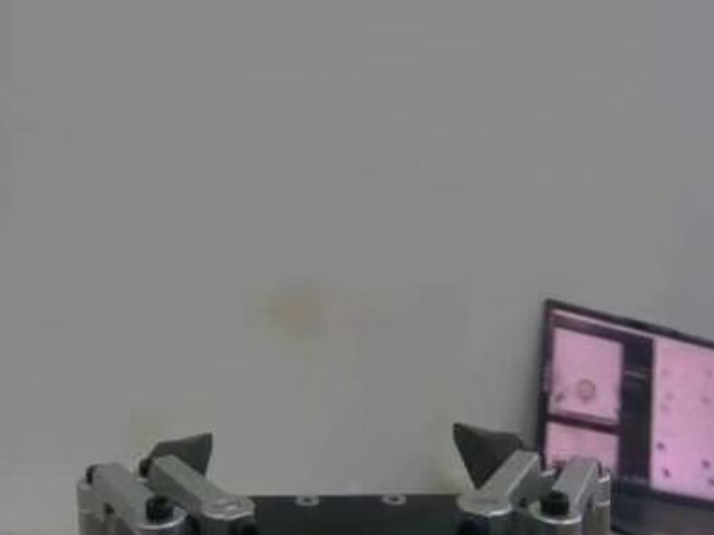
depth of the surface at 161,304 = 70 centimetres
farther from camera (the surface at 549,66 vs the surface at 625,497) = the surface at 549,66
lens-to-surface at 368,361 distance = 77 centimetres
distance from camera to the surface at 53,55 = 70 centimetres
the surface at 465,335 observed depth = 82 centimetres
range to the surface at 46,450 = 65 centimetres
